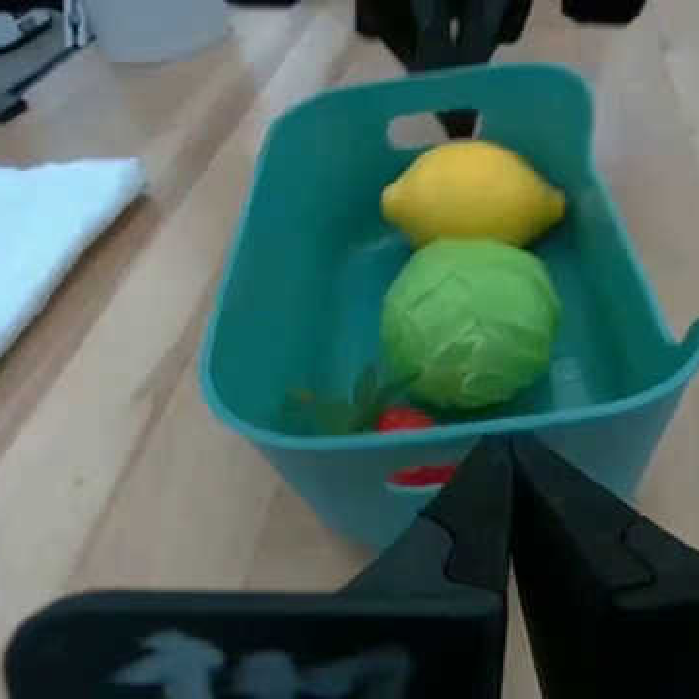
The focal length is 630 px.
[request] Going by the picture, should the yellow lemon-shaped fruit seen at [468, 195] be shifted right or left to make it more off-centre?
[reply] right
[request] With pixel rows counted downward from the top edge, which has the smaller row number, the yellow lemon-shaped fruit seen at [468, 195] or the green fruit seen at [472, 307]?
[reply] the yellow lemon-shaped fruit
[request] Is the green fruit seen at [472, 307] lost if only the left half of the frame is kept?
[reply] yes
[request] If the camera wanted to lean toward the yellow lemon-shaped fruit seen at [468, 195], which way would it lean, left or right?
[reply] right
